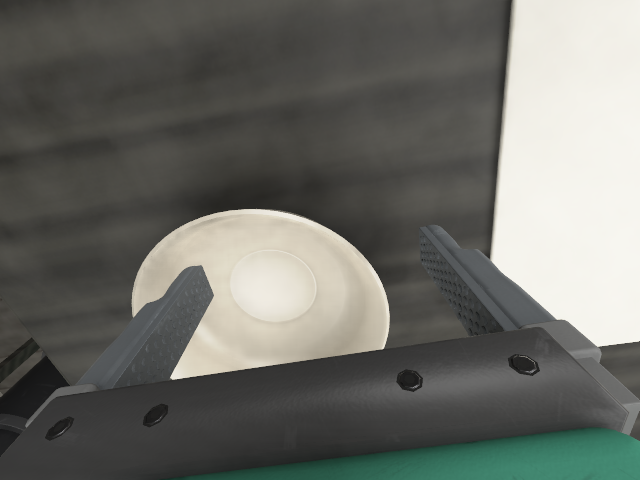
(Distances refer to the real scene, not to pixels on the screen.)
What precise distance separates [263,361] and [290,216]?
0.136 metres

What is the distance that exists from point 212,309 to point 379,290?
12.4 cm

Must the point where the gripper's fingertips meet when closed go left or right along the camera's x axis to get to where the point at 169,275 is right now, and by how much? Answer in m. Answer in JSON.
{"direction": "left", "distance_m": 0.088}

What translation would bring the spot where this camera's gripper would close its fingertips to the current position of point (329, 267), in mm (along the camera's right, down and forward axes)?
(11, 7, 47)

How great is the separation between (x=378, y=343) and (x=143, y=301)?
0.141 meters

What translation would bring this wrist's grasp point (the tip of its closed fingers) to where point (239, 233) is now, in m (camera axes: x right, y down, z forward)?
(-0.047, -0.016, 0.034)

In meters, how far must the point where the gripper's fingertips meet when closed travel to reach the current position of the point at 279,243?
0.049

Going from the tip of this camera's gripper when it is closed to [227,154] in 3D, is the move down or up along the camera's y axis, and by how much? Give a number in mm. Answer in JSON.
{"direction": "up", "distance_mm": 64}

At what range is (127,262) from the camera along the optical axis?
21.1cm

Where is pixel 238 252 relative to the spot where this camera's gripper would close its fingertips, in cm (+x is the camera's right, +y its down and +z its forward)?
(-5.0, -0.4, 4.6)

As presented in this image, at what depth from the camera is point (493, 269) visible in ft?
0.334

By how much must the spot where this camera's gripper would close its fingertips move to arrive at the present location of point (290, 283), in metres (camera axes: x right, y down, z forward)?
(-0.017, 0.019, 0.059)

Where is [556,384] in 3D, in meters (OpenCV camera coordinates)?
(0.040, 0.024, 0.049)

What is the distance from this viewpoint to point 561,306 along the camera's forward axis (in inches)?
8.89

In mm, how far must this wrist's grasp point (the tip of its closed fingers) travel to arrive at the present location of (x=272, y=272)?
64

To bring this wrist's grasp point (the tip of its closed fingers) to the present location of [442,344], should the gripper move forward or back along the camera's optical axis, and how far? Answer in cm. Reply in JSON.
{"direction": "back", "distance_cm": 9.1}

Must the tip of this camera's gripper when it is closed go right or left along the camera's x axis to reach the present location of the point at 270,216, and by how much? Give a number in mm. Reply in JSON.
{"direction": "left", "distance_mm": 20}

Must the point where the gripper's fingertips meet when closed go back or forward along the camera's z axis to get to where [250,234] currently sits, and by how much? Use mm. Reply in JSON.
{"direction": "forward", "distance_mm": 36}

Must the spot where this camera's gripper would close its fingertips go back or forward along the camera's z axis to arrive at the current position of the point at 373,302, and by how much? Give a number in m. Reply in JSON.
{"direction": "forward", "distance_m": 0.027}

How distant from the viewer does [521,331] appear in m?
0.060
